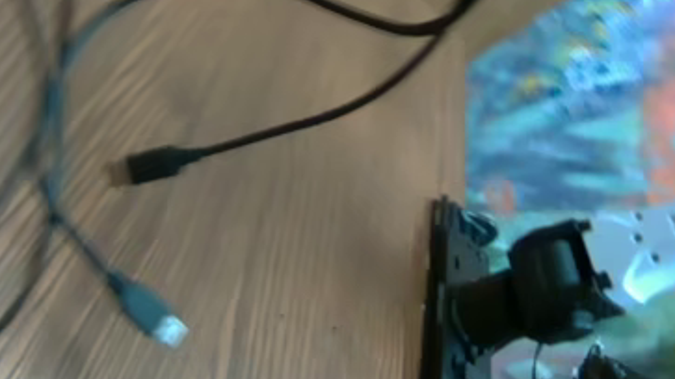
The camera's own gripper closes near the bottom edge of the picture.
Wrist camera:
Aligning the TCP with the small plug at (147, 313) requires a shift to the left.
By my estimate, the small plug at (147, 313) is 38.6 cm from the camera.
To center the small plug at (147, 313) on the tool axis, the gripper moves 9.0 cm left and 18.7 cm down.
